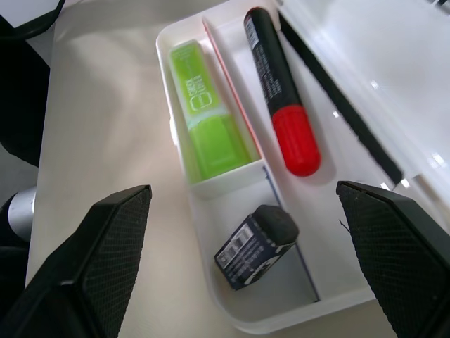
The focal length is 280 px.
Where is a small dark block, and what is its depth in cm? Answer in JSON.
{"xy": [256, 246], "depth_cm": 9.4}
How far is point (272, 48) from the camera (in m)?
0.149
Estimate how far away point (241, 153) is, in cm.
12.5
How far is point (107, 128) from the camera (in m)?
0.177
